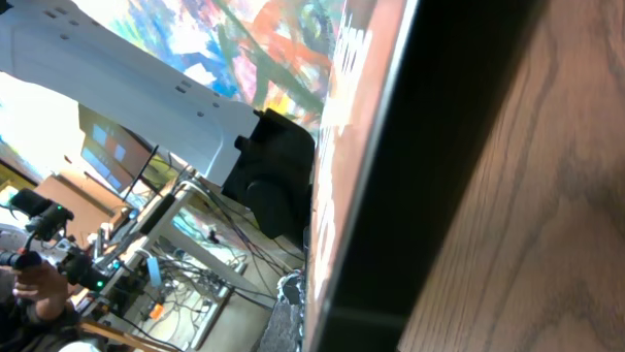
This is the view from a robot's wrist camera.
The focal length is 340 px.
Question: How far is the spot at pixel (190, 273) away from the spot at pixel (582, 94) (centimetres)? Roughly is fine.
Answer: roughly 265 centimetres

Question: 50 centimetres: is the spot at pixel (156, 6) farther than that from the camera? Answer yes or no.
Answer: Yes

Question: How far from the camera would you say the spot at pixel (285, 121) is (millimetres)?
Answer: Roughly 309 millimetres from the viewpoint.

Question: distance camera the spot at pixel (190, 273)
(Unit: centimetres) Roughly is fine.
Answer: Roughly 253 centimetres.

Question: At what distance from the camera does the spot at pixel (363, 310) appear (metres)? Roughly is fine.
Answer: I'd estimate 0.05 metres.

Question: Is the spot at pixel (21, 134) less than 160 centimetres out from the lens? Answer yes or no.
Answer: No

